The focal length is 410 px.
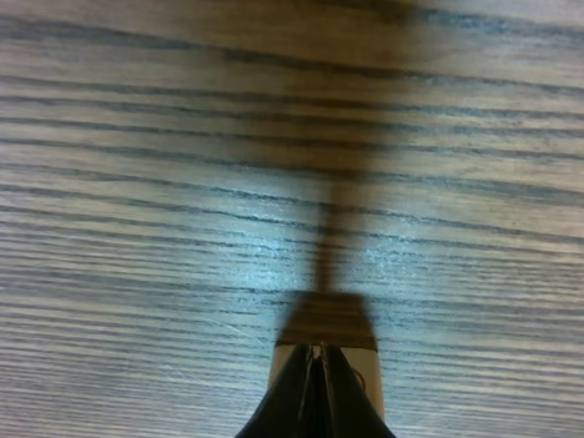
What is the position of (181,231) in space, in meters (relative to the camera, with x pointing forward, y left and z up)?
(0.098, 0.026, -0.003)

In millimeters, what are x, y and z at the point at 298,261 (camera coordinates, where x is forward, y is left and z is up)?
(99, -2, -10)

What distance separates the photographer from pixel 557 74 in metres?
0.070

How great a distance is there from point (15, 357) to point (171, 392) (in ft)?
0.161

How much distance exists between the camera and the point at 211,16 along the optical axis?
0.072m

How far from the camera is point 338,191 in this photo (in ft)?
0.287

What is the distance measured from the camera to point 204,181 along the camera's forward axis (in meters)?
0.090

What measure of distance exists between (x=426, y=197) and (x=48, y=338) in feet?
0.379

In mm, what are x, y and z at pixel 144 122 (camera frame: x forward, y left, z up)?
(84, 30, 20)

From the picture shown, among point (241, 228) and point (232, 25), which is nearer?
point (232, 25)

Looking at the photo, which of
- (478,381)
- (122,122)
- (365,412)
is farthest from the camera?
(478,381)

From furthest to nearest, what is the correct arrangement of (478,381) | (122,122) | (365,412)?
(478,381), (122,122), (365,412)

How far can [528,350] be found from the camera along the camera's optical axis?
0.107 metres

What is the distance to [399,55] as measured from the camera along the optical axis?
72 millimetres

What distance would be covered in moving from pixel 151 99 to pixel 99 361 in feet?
0.288

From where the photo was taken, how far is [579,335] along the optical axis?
103 mm

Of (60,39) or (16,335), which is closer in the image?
(60,39)

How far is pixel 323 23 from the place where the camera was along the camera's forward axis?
0.230 ft

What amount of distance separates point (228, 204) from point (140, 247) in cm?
2.7

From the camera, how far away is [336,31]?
0.232ft

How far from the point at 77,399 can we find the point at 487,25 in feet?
0.521

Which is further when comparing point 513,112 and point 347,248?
point 347,248
